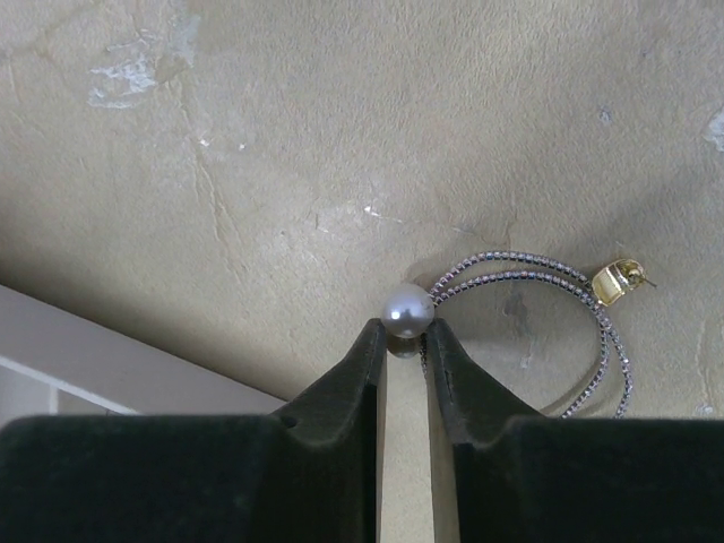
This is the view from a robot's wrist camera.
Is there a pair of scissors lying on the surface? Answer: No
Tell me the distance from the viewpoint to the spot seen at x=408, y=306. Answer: ~0.140 m
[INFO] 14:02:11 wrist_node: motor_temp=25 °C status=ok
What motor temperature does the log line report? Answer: 25 °C
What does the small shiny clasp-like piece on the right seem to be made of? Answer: Gold-coloured metal
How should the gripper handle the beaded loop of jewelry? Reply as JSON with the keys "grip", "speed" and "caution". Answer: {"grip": "light pinch", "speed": "slow", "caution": "avoid snagging or pulling hard on the thin strands"}
